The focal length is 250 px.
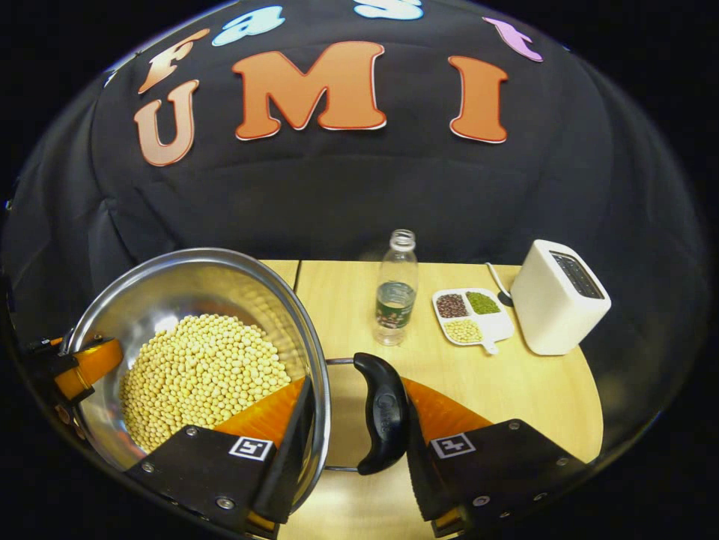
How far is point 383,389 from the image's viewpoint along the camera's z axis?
0.115 m

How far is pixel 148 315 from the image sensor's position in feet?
0.602

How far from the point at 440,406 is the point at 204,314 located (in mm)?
238

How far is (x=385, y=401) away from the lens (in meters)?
0.107

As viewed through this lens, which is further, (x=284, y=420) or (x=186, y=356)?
(x=186, y=356)

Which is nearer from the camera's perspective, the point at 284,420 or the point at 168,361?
the point at 284,420

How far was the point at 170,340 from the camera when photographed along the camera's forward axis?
0.181 metres

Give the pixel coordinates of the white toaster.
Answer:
(561, 295)

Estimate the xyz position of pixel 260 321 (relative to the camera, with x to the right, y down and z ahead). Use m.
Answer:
(-0.091, 0.053, 0.202)

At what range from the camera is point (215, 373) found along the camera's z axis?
169 millimetres

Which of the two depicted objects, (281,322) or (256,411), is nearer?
(256,411)

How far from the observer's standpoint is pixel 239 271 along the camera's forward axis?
0.609ft

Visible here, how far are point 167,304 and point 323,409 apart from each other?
218 mm

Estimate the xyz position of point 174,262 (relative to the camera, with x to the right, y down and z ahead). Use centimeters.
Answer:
(-18.2, -0.9, 18.5)

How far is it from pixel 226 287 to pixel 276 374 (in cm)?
10.3

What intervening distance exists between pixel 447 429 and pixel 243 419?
97 millimetres

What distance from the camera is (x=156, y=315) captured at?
0.191 metres

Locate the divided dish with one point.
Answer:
(471, 314)

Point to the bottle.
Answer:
(395, 289)

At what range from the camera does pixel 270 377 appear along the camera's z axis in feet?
0.569
